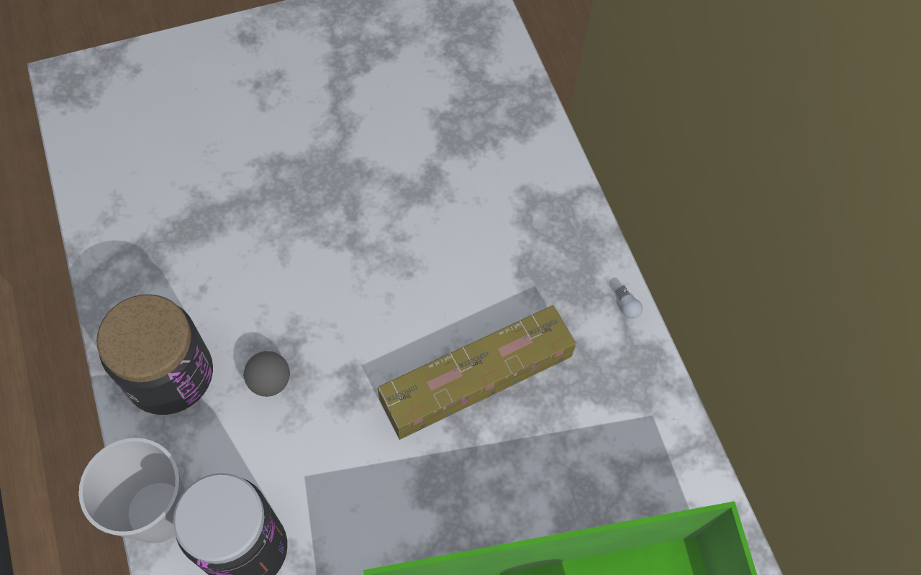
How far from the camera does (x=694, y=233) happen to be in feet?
4.161

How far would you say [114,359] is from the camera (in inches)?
33.53

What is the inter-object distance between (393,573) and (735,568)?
27.7cm

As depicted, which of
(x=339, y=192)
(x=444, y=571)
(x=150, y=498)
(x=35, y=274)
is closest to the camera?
(x=444, y=571)

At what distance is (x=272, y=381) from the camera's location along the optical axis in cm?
91.4

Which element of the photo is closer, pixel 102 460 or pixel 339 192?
pixel 102 460

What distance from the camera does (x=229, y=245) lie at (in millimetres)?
1014

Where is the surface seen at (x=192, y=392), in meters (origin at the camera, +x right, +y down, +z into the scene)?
(-0.247, 0.097, 0.914)

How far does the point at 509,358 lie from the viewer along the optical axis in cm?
93.0

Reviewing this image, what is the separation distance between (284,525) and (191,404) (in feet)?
0.479

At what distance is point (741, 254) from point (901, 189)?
0.330 meters

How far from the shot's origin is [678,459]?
93.1 cm

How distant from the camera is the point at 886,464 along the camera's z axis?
0.984 meters

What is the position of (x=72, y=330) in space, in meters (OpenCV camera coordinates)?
(-0.645, 0.071, 1.645)

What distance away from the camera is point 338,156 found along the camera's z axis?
1063mm

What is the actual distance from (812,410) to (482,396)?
0.405 metres

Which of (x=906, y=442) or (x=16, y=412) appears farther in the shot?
(x=16, y=412)
